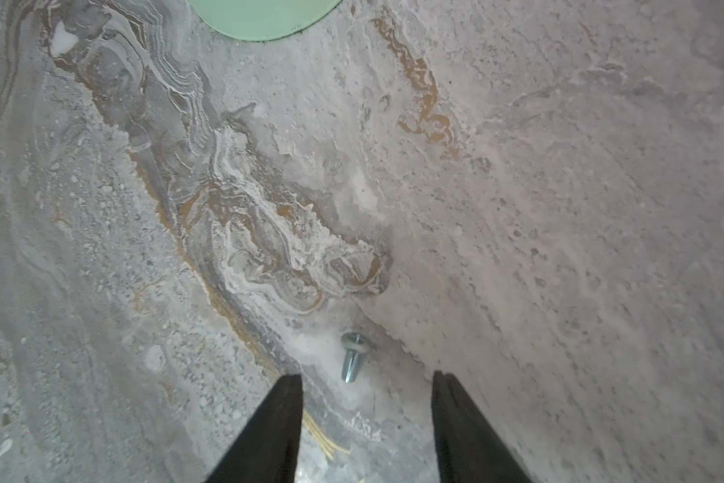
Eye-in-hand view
The gap from the gripper tips to the screw is around 3.4 centimeters.
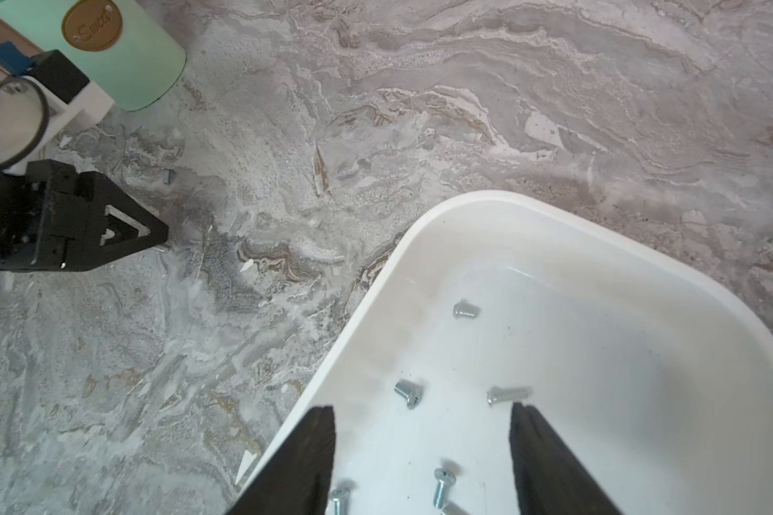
The gap from the gripper tips to the screw at [446, 480] is around 12.4 centimeters.
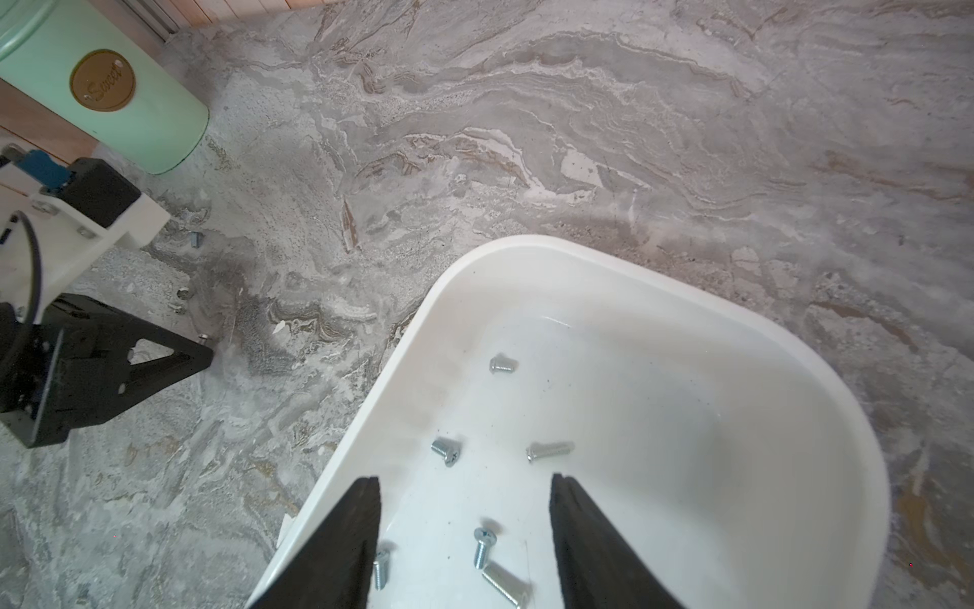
The gap from the gripper tips to the screw at [485, 536] is around 10.7 centimeters.
